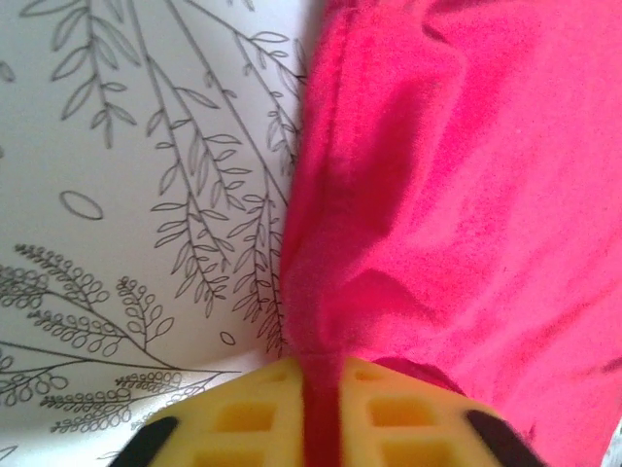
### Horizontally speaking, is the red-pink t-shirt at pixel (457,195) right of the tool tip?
yes

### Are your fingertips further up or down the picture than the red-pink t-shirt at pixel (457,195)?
down

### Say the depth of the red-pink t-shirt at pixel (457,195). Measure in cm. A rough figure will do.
about 14 centimeters

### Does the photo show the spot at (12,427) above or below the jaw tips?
below

